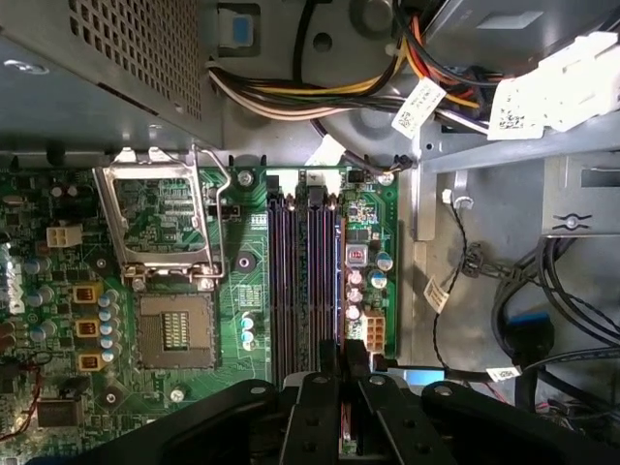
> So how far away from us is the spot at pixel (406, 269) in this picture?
The spot at pixel (406, 269) sits about 21.4 cm away.
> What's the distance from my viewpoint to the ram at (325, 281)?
The camera is 19.7 cm from the ram at (325, 281).
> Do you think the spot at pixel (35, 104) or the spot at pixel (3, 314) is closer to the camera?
Closer: the spot at pixel (35, 104)
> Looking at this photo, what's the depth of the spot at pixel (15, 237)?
19.8 cm.
